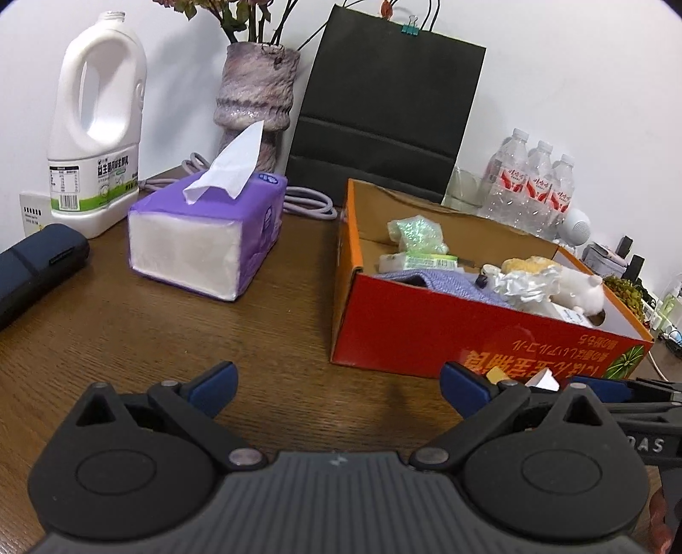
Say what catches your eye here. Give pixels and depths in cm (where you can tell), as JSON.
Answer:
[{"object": "dark brown wood-grain tabletop", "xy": [297, 341], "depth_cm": 22.0}, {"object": "plain white wall", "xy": [574, 63]}, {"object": "white wall socket", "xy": [32, 212]}]

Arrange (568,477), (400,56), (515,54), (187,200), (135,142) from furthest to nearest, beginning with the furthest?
(515,54) > (400,56) > (135,142) > (187,200) > (568,477)

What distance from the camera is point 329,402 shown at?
7.11 inches

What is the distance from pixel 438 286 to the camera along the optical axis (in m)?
0.225

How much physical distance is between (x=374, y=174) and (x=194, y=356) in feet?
1.303

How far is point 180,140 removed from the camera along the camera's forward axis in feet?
1.880

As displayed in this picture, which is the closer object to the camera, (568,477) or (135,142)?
(568,477)

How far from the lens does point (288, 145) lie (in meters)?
0.537

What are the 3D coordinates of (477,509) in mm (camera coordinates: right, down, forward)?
(24, 40, 42)

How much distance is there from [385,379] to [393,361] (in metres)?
0.014

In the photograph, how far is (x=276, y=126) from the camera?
1.528 feet

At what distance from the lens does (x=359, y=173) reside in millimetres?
478

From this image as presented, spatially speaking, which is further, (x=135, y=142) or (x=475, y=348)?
(x=135, y=142)

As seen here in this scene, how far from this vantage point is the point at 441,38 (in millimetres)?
368

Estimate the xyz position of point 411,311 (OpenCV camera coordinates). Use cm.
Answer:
(4.2, 1.5, 18.4)

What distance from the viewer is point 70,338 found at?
0.519 feet

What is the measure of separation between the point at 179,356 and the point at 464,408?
0.541 feet

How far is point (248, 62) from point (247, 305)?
39.9cm
